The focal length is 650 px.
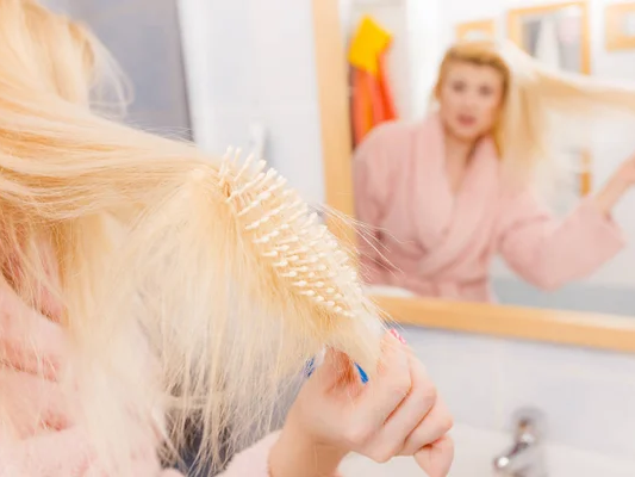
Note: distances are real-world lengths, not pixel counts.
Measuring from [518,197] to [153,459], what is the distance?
589mm

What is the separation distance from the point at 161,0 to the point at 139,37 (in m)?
0.08

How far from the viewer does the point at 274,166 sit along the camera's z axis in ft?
3.79

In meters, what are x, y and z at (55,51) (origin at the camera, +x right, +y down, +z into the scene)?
(-0.25, -0.18, 0.62)

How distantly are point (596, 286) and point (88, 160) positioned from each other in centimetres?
71

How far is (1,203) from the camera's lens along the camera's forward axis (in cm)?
38

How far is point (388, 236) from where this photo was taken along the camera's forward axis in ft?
3.31

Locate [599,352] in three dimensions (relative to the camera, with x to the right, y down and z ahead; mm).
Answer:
(383, 155, 879)

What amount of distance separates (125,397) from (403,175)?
2.09 ft

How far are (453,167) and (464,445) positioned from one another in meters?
0.42

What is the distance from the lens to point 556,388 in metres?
0.92

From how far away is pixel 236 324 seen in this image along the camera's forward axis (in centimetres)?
34

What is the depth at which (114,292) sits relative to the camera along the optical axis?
376 millimetres

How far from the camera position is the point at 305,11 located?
1.06m

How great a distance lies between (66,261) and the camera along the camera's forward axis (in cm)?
40

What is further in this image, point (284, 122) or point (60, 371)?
point (284, 122)

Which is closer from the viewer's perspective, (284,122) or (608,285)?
(608,285)

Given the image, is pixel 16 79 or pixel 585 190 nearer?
pixel 16 79

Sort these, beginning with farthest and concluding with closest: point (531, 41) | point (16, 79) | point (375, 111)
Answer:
point (375, 111) > point (531, 41) > point (16, 79)

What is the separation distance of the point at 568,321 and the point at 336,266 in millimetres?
639

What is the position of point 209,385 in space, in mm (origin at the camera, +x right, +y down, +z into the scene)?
(-63, 85, 374)

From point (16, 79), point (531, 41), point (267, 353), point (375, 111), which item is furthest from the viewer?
point (375, 111)

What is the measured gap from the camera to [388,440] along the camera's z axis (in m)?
0.39
